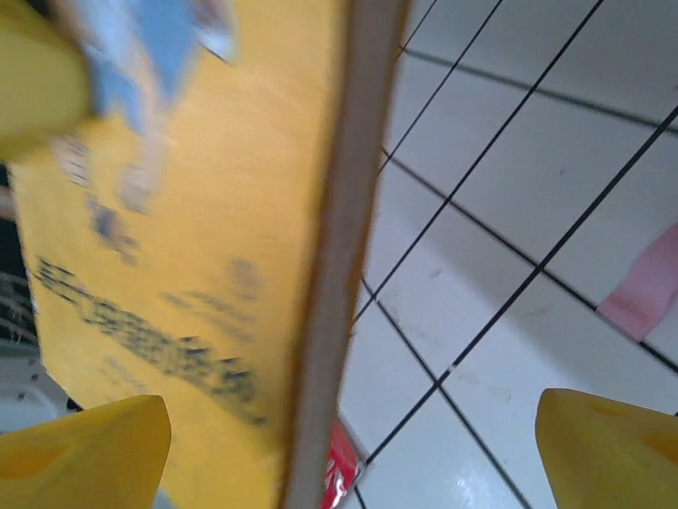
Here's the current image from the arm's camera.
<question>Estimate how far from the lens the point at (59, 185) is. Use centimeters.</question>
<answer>13.3 centimeters.</answer>
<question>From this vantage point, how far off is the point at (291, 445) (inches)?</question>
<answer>3.9 inches.</answer>
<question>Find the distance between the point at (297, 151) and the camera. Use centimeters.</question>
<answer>7.4 centimeters.</answer>
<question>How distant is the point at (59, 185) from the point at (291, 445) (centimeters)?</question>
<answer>10.8 centimeters.</answer>
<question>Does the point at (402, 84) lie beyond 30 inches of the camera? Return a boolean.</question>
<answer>False</answer>
